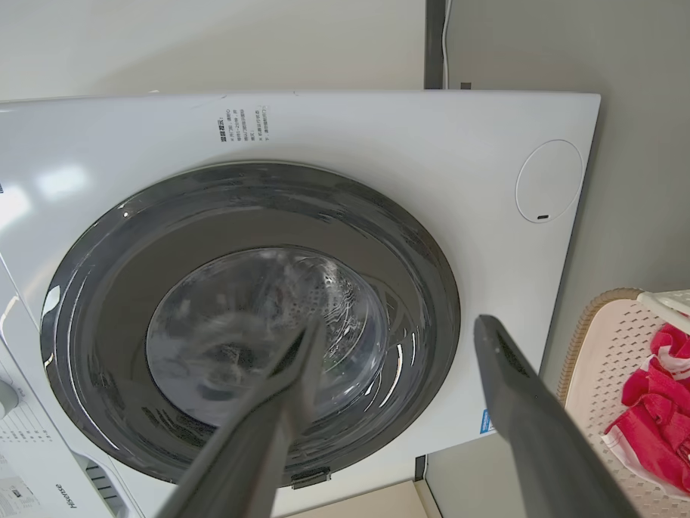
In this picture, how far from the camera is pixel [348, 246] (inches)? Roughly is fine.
approx. 17 in
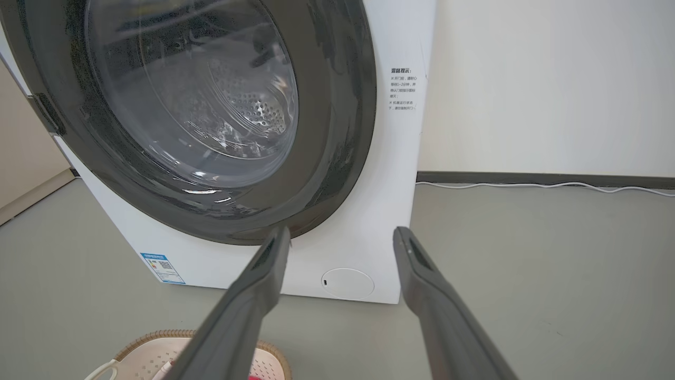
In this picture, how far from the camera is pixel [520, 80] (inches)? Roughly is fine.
approx. 26 in
